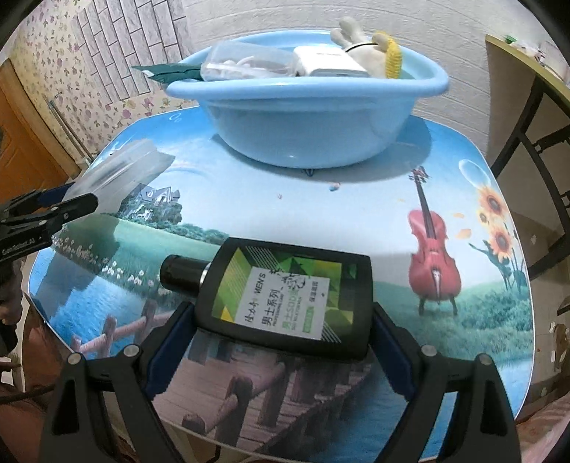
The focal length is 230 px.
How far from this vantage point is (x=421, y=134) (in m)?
0.219

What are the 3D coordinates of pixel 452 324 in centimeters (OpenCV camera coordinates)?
(11.0, 5.9, 10.8)

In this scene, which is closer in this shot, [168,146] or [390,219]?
[390,219]

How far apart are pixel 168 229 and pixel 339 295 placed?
14.0 centimetres

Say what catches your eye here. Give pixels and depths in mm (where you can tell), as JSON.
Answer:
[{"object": "flat black bottle", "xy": [286, 298], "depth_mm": 103}, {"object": "light blue basin", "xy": [305, 117], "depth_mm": 121}, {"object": "plush toy", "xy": [371, 48]}]

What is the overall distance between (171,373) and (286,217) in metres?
0.124

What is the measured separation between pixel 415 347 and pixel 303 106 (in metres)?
0.127

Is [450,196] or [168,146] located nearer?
[450,196]

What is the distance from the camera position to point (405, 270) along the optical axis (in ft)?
0.438

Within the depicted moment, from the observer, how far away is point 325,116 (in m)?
0.119

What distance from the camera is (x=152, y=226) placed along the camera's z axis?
170 millimetres

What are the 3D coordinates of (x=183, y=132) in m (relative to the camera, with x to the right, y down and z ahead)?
(-0.132, -0.131, 0.255)

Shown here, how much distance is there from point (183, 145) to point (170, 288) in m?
0.184

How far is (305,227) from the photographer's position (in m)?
0.157

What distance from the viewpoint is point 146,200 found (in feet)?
0.623

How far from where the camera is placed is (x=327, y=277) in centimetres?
10.9

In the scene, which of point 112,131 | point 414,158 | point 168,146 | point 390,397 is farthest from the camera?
point 112,131

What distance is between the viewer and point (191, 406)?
0.312ft
